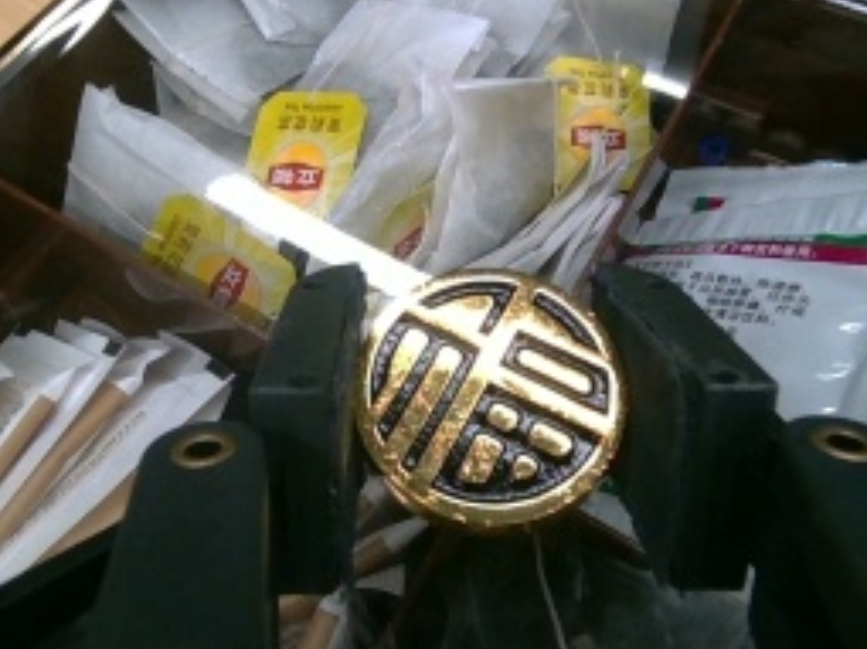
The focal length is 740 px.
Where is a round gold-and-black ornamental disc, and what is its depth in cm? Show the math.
Position in the image: (487, 402)
Edge pixels: (493, 270), (493, 528)
Span in the image = 528 - 270 = 258 px
True span ≈ 3.0 cm
Distance = focal length × true span / span in the image = 740 × 3.0 / 258 = 8.6 cm
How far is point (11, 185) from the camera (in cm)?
15.7
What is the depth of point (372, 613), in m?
0.106
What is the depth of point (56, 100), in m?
0.161
